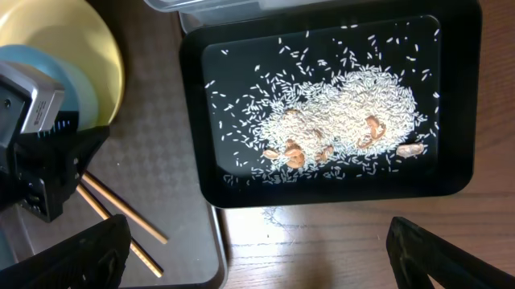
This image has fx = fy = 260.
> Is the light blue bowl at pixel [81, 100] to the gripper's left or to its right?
left
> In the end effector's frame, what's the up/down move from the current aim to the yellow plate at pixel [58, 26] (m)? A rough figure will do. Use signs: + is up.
0.07
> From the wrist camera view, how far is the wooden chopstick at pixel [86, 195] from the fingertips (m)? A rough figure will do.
0.33
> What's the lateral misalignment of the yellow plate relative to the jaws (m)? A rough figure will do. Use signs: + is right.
-0.23
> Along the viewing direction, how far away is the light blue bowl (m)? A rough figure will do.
0.29
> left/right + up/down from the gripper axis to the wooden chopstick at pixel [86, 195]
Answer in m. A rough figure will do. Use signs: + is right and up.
[-0.22, -0.13]
